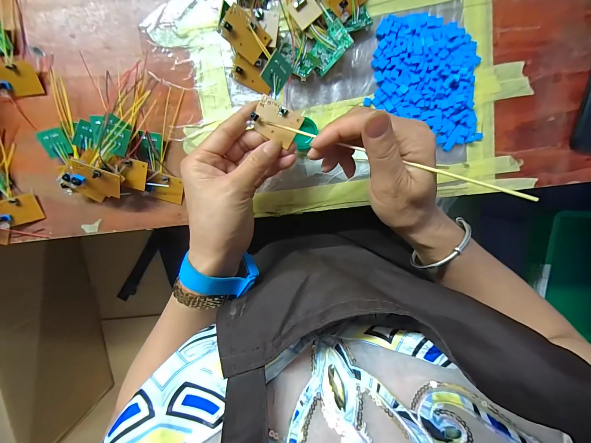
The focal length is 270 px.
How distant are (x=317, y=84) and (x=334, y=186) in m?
0.111

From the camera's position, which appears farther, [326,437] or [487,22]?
[487,22]

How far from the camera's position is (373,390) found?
17.5 cm

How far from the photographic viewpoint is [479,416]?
15.4 cm

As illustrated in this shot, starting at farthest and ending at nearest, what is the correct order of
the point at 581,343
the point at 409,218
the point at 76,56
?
the point at 76,56
the point at 581,343
the point at 409,218

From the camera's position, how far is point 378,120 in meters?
0.161

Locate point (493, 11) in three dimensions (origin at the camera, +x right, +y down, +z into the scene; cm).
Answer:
(20.6, -21.7, 28.1)

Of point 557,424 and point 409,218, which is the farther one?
point 409,218

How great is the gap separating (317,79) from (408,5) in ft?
0.387

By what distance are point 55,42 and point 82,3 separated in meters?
0.051

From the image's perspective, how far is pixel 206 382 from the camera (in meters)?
0.172

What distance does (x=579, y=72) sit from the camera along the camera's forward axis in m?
0.288

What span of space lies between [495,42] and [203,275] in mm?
375

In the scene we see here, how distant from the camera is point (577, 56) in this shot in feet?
0.945

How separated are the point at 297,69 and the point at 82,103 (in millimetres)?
241

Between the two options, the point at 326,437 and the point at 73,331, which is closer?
the point at 326,437

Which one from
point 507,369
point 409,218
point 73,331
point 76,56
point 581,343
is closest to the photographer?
point 507,369

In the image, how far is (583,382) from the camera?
143mm

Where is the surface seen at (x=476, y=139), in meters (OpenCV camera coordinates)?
(0.196, -0.088, 0.293)

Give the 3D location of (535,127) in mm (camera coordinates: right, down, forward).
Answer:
(262, -103, 296)

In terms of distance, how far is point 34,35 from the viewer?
29.6cm

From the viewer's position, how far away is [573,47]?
28.7 cm

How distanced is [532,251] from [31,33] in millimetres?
1023
